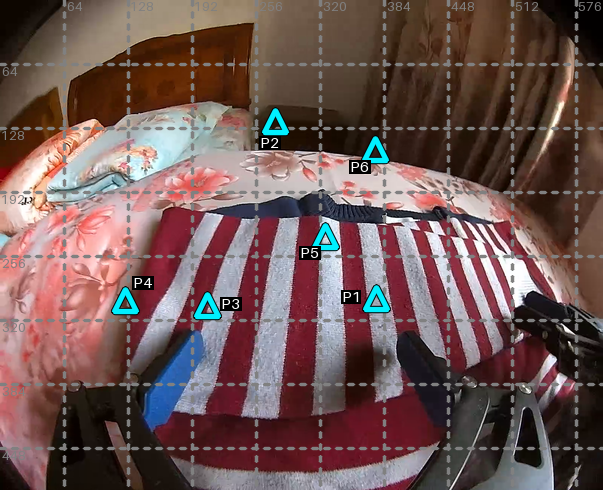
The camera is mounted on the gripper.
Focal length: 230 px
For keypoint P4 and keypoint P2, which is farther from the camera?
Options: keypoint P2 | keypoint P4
keypoint P2
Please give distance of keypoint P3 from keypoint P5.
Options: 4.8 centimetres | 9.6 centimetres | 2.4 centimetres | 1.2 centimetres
9.6 centimetres
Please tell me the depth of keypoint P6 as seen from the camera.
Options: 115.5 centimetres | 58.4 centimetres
115.5 centimetres
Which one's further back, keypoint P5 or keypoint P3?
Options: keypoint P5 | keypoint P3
keypoint P5
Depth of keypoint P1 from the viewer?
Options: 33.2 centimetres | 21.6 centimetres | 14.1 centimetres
14.1 centimetres
